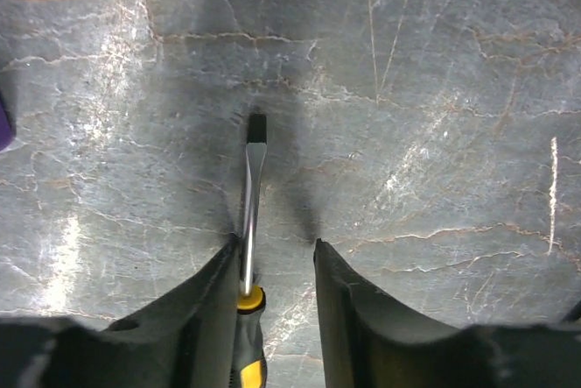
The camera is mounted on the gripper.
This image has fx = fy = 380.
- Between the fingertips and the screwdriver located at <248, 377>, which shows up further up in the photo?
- the fingertips
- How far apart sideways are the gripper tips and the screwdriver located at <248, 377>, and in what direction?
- left: 0.5 inches
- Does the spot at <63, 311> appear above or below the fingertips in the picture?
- below
